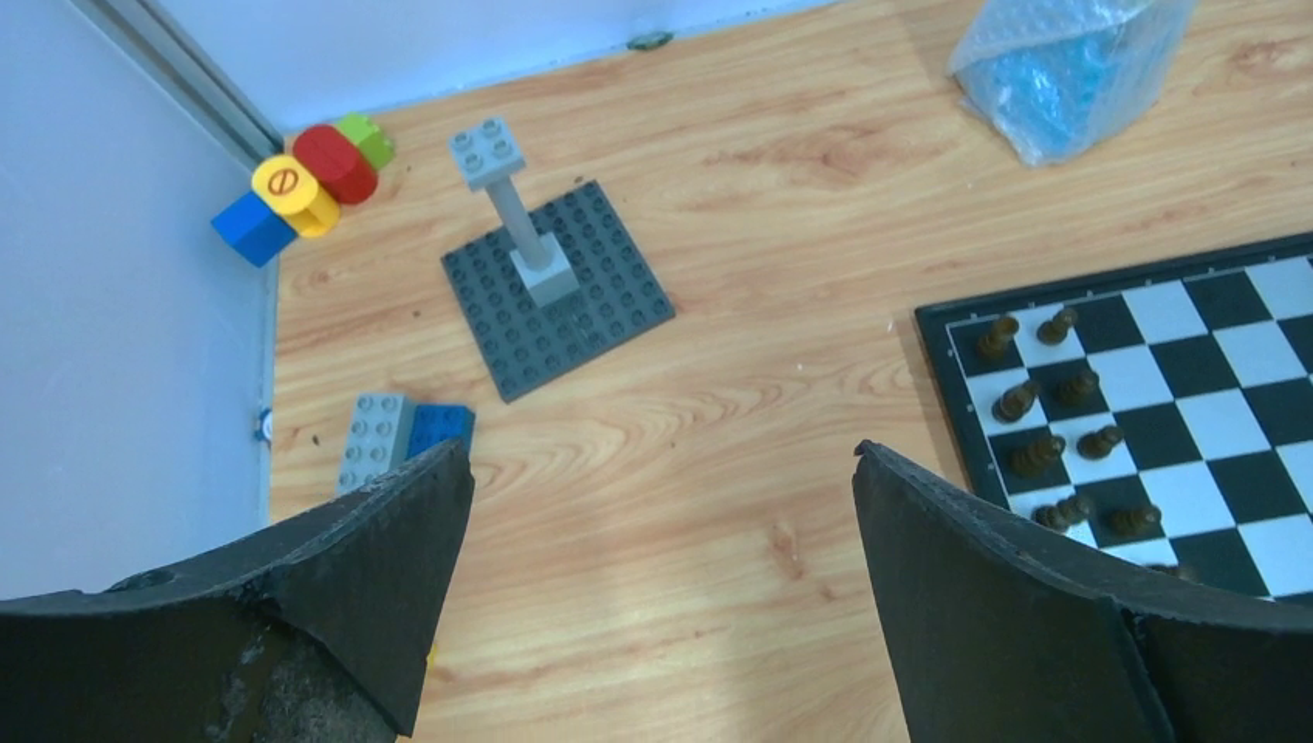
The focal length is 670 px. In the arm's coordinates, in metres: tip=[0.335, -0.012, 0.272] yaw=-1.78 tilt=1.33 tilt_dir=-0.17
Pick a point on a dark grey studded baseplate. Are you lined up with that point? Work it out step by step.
Dark grey studded baseplate: pixel (534, 341)
Where the gripper would land if it went straight down: (731, 598)
Offset right in the image ≈ -0.125 m
Offset up in the image ≈ 0.165 m
Image right, in the arm's axes = (cos(yaw), sin(yaw)) = (cos(-1.78), sin(-1.78)) = (-0.208, -0.978)
Image up, in the arm's axes = (-sin(yaw), cos(yaw)) = (0.978, -0.208)
Move = offset right * image right + offset up * image up = -0.125 * (-0.208, -0.978) + 0.165 * (0.978, -0.208) = (0.187, 0.088) m
New position = tip + move = (0.335, -0.012) + (0.187, 0.088) = (0.522, 0.076) m
Distance to move = sqrt(0.187^2 + 0.088^2) = 0.207 m
Lined up (within 0.02 m)? 0.207 >= 0.02, so no
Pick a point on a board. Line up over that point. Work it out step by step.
Board: pixel (1191, 333)
Where the gripper would land if it went straight down: (731, 598)
Offset right in the image ≈ 0.274 m
Offset up in the image ≈ 0.140 m
Image right, in the arm's axes = (cos(yaw), sin(yaw)) = (cos(-1.78), sin(-1.78)) = (-0.208, -0.978)
Image up, in the arm's axes = (-sin(yaw), cos(yaw)) = (0.978, -0.208)
Move = offset right * image right + offset up * image up = 0.274 * (-0.208, -0.978) + 0.140 * (0.978, -0.208) = (0.080, -0.297) m
New position = tip + move = (0.335, -0.012) + (0.080, -0.297) = (0.415, -0.309) m
Distance to move = sqrt(0.080^2 + (-0.297)^2) = 0.308 m
Lined up already (within 0.02 m)? 0.308 >= 0.02, so no
